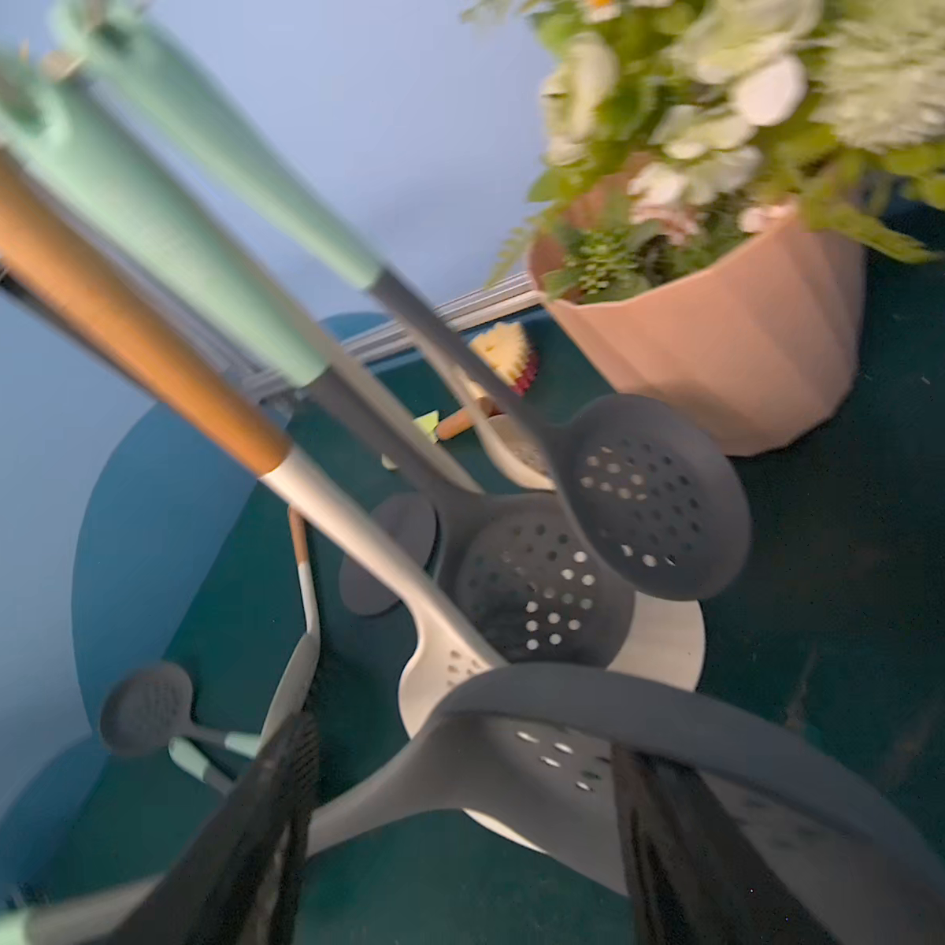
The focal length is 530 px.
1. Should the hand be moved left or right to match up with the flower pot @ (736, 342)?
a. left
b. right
b
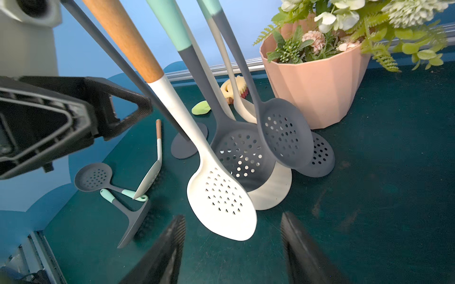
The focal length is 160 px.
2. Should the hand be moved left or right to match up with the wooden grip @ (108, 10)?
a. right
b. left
b
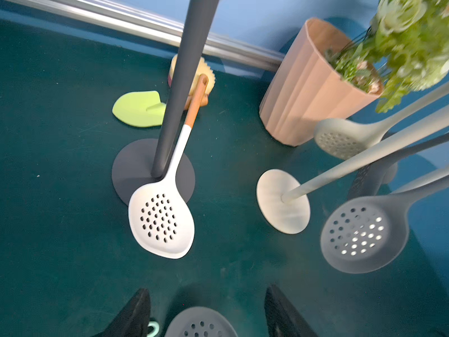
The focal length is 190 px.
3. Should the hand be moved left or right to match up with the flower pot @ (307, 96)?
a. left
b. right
b
